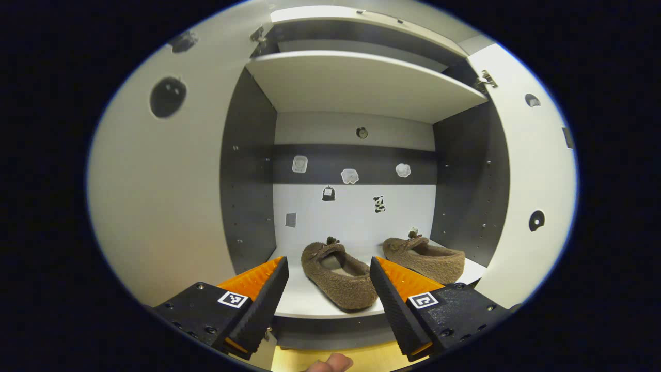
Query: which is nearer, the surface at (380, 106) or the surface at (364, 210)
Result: The surface at (380, 106).
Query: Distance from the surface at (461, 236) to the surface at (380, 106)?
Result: 42.4cm.
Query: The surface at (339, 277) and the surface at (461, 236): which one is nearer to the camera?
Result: The surface at (339, 277).
